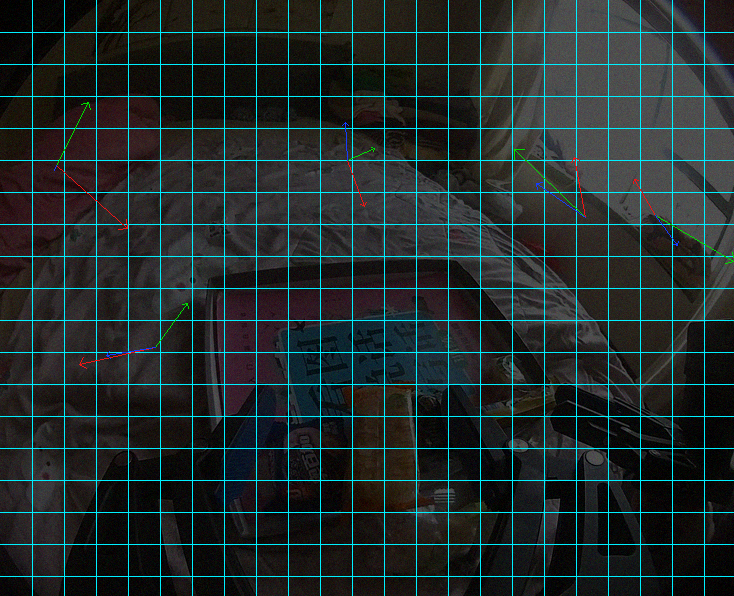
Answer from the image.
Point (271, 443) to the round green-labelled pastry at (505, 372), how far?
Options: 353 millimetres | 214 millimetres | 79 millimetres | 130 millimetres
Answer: 214 millimetres
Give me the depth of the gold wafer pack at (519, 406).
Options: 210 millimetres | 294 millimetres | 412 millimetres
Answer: 210 millimetres
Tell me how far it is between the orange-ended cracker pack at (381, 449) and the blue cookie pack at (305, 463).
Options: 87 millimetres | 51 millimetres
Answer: 51 millimetres
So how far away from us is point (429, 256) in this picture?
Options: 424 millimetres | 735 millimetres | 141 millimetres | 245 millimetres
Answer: 424 millimetres
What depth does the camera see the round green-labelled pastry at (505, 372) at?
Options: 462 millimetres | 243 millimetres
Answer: 243 millimetres
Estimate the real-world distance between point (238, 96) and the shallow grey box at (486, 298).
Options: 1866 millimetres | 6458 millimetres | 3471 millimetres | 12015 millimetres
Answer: 1866 millimetres
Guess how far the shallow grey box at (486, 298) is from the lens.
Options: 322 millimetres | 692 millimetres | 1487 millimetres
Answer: 322 millimetres
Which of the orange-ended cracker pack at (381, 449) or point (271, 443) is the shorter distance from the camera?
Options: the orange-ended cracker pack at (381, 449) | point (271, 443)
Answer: the orange-ended cracker pack at (381, 449)
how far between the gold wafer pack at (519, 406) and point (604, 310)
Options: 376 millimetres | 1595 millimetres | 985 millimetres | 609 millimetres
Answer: 1595 millimetres
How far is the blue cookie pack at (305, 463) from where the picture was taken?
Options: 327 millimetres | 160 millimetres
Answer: 160 millimetres
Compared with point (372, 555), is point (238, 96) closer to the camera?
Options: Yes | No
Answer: No
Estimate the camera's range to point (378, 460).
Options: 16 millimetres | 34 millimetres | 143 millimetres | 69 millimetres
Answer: 143 millimetres
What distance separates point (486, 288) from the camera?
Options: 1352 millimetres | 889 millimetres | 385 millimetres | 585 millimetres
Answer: 385 millimetres
